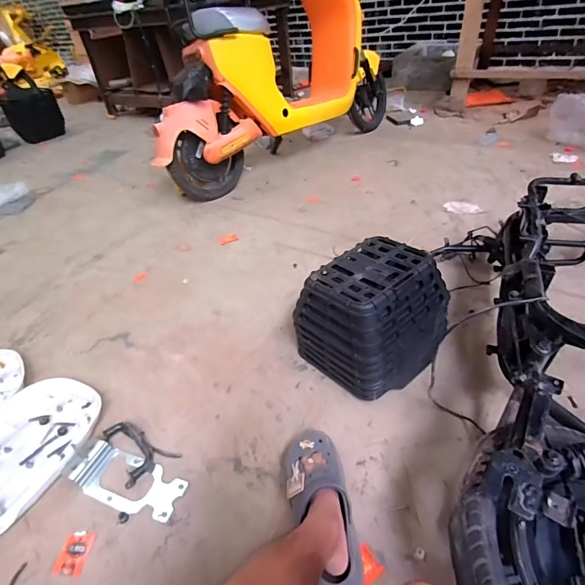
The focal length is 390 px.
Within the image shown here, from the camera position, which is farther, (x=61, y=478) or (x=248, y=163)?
(x=248, y=163)

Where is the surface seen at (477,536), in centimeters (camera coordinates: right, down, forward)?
(23.2, 30.6, 49.2)

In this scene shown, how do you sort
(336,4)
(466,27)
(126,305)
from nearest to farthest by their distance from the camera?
(126,305), (336,4), (466,27)

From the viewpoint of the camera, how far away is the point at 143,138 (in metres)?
2.488

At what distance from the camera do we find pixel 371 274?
0.861 m

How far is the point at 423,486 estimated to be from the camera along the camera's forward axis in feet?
2.407

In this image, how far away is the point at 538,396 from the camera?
56.8 centimetres

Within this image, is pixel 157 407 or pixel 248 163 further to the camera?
pixel 248 163

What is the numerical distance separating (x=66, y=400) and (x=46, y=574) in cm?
38.0

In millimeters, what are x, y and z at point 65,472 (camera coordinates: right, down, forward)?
(-465, 369, 802)

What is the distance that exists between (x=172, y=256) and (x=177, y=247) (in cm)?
4.3

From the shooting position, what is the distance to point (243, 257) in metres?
1.409

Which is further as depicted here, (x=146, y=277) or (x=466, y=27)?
(x=466, y=27)

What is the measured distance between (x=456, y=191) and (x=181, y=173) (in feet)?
3.884

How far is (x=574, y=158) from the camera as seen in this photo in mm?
1764

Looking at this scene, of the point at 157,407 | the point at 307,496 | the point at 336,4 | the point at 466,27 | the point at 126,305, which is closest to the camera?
the point at 307,496

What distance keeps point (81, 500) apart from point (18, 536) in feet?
0.362

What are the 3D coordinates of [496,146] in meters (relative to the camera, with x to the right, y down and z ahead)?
(1.046, -0.751, 2.011)

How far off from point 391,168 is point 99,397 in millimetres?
1556

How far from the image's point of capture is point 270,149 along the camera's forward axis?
2211 millimetres

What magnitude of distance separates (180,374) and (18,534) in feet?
1.410

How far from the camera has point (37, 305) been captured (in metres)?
1.313

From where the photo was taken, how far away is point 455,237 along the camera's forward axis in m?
1.421
